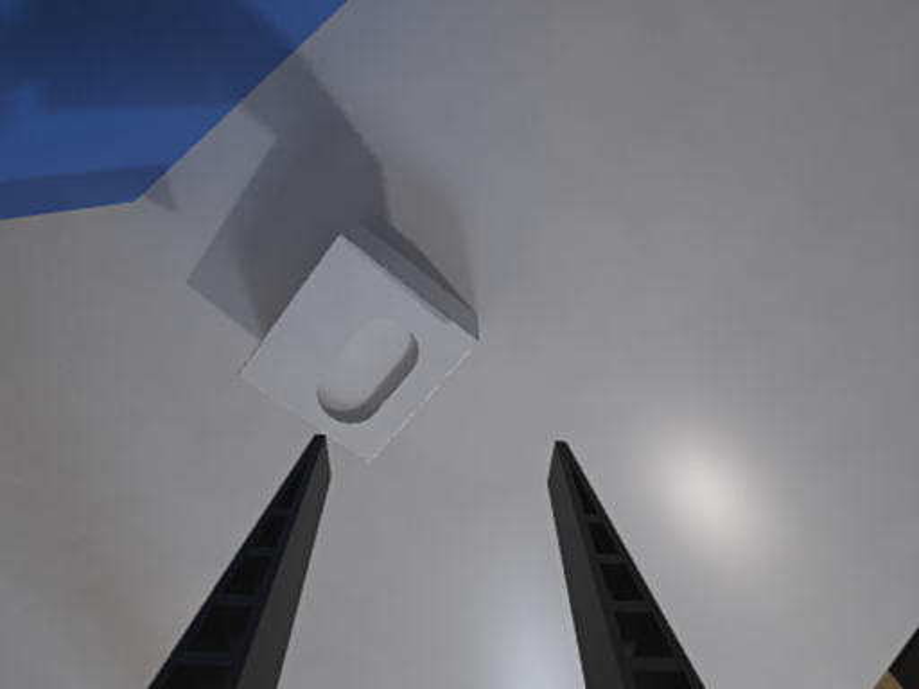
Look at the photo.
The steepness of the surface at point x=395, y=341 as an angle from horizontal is 0 degrees.
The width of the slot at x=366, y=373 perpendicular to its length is 2.3cm.
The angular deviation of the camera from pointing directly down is 21 degrees.
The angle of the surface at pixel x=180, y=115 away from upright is 0 degrees.
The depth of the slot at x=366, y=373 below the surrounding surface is 0.4cm.
